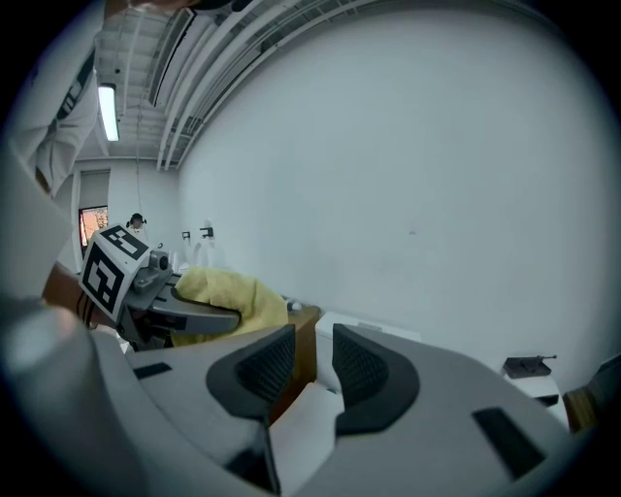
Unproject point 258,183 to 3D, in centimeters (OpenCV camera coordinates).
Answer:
(-34.4, -43.2, 86.3)

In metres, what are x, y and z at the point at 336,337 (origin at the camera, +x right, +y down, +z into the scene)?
(0.018, 0.064, 0.099)

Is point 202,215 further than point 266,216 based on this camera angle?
Yes

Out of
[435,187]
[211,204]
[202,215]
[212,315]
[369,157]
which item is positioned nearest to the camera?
[212,315]

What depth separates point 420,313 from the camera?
47.3 centimetres

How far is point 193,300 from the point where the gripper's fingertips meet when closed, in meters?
0.140

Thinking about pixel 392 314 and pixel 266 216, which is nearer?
pixel 392 314

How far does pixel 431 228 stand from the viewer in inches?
16.73

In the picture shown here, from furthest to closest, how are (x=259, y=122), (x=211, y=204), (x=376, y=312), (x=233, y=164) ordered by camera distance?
(x=211, y=204)
(x=233, y=164)
(x=259, y=122)
(x=376, y=312)

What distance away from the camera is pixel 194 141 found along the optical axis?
154.0 cm

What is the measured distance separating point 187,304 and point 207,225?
1.675m

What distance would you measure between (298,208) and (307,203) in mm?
57

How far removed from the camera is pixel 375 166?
49.4 centimetres

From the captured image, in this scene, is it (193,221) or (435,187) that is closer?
(435,187)

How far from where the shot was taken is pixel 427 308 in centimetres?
45.8

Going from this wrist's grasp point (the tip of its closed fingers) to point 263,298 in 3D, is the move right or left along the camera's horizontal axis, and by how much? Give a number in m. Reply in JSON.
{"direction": "left", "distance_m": 0.051}

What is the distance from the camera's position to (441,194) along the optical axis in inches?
15.21

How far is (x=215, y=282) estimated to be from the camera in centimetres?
15.2

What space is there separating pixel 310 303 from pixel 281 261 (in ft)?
0.943

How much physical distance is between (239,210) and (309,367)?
3.718ft

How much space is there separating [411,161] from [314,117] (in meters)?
0.518

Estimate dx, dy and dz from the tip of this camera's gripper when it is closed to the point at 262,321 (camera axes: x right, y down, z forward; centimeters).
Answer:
(-5.0, 2.7, 4.6)

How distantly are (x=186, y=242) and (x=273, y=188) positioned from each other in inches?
86.08

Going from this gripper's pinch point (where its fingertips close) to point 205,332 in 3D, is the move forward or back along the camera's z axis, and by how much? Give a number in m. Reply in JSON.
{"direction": "forward", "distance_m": 0.026}

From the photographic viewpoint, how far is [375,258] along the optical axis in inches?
21.78

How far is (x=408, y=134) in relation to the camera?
401mm

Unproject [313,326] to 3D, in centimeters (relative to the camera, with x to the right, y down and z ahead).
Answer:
(0.9, 36.8, 66.8)
